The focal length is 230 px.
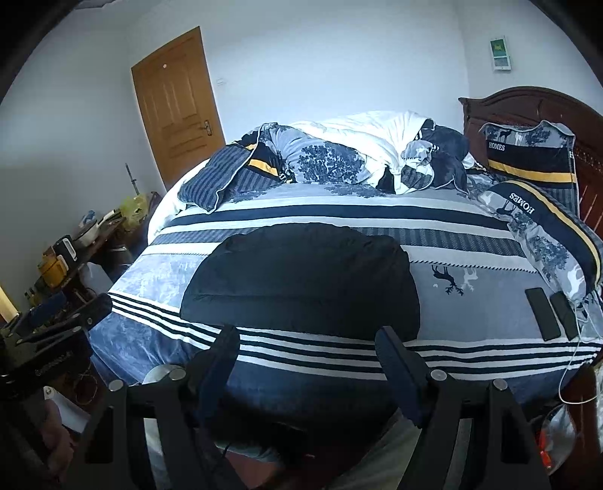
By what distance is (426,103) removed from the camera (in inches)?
58.48

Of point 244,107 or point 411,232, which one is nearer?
point 411,232

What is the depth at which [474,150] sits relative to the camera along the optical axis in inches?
46.29

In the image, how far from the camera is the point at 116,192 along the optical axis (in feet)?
5.487

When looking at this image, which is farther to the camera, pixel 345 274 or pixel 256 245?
pixel 256 245

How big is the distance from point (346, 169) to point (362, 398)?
0.931 metres

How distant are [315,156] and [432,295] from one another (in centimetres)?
83.2

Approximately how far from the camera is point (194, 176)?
1.154 metres

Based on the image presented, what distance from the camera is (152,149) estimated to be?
2.093 m

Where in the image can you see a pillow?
(542, 234)

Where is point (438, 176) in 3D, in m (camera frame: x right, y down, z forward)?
(0.585, -0.397, 0.849)

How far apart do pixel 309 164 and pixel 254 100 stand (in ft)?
4.386

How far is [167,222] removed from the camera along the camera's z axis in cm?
114.1

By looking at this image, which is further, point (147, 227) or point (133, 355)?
point (147, 227)

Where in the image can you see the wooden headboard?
(527, 106)

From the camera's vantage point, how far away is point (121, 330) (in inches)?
20.02

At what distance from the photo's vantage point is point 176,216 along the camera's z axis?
3.701 feet

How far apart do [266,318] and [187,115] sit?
96.99 inches

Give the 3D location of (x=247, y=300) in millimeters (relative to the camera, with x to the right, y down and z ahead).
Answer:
(-124, 74, 480)
